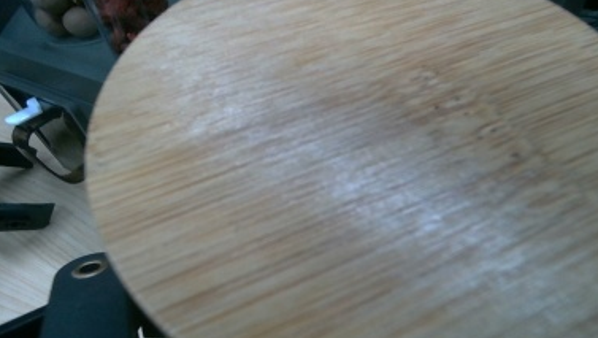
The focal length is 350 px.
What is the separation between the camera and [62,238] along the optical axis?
296 mm

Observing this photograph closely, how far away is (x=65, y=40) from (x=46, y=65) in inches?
2.94

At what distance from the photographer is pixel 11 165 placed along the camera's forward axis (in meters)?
0.343

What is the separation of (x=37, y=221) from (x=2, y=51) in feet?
0.495

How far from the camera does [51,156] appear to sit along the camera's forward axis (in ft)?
1.124

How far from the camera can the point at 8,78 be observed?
0.229m

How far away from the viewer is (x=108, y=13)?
16.9 centimetres

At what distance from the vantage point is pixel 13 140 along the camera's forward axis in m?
0.223

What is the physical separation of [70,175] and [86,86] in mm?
126

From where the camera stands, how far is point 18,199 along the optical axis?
33.2 centimetres

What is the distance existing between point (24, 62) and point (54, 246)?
163 millimetres

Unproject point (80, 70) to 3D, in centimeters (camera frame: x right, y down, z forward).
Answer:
(-11.1, -5.0, 17.6)

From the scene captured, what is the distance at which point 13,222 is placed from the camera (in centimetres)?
27.8

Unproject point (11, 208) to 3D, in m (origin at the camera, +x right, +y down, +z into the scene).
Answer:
(-0.227, 0.031, 0.275)

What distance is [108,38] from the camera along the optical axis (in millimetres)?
183

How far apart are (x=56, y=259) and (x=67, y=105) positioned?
0.150 m

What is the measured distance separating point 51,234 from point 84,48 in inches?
6.54

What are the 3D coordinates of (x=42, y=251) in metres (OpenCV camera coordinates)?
(-0.214, 0.069, 0.289)
